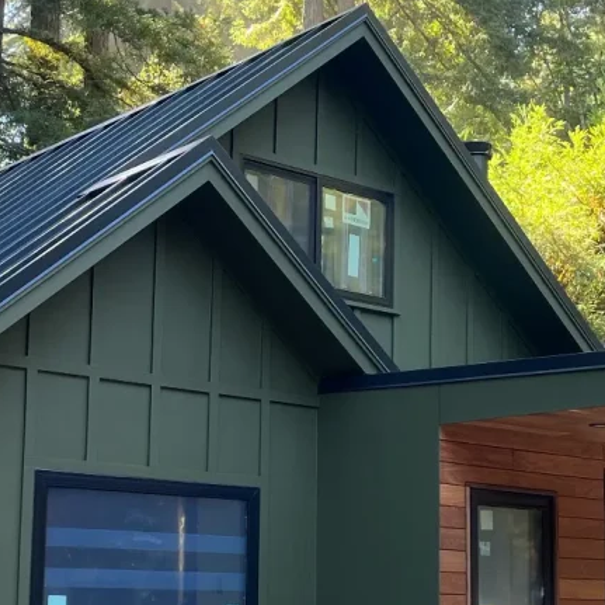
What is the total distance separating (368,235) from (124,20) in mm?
8307

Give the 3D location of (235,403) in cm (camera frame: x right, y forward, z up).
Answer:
(-35, 709, -53)

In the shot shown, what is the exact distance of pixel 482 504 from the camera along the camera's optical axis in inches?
271

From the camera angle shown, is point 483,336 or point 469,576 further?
point 483,336

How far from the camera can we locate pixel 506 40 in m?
20.0

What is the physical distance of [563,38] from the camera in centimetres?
2075

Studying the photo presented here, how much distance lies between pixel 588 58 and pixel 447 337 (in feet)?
45.9

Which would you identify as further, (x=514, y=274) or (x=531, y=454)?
(x=514, y=274)

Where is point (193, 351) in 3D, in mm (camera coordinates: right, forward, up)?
(-565, 6965, -254)

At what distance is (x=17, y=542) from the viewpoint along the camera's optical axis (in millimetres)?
6060

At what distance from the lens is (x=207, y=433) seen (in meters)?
6.93

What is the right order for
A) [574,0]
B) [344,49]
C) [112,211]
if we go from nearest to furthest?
1. [112,211]
2. [344,49]
3. [574,0]

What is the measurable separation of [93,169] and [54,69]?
377 inches

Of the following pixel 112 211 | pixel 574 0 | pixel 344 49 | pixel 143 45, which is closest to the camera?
pixel 112 211

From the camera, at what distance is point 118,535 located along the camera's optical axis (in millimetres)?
6469

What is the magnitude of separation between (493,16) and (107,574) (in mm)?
15047

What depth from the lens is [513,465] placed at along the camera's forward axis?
7.00 meters

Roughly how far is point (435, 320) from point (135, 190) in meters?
3.25

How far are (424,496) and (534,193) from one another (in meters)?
9.95

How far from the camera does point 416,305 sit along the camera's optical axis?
29.6ft

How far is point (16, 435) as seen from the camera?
615cm

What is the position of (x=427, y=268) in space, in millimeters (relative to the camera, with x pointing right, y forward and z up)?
(833, 9178, 221)

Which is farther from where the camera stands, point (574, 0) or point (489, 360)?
point (574, 0)
